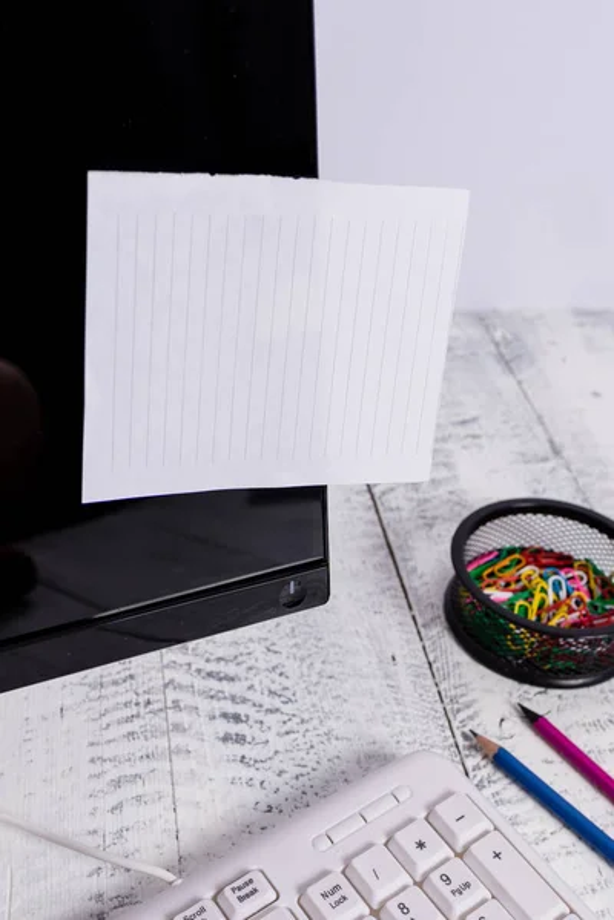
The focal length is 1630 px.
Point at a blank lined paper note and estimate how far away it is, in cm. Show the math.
Pixel: (264, 330)
Edge pixels: (86, 367), (455, 287)
Span in pixels = √((455 − 86)² + (367 − 287)²) = 378 px
Physical span ≈ 14.8 cm
Depth = focal length × physical span ÷ span in pixels = 1630 × 14.8 ÷ 378 = 63.8 cm
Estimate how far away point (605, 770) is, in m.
0.765
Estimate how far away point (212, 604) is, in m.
0.701
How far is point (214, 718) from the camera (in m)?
0.772
